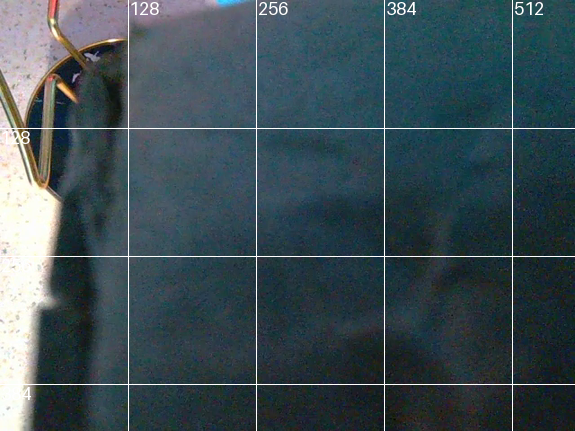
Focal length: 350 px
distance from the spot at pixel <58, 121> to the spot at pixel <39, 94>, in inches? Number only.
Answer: 1.2
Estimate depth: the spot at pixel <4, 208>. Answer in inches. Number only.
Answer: 11.2
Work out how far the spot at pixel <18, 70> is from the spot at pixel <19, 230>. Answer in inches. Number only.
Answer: 5.6
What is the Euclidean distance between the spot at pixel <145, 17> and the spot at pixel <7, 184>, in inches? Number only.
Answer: 7.5
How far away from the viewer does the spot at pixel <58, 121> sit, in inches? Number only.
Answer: 10.9
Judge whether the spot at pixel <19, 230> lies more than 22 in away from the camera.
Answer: No
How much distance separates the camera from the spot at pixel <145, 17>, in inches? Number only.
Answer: 12.6
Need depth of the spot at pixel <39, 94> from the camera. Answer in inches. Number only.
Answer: 11.1
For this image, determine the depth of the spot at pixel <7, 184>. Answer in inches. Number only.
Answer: 11.4
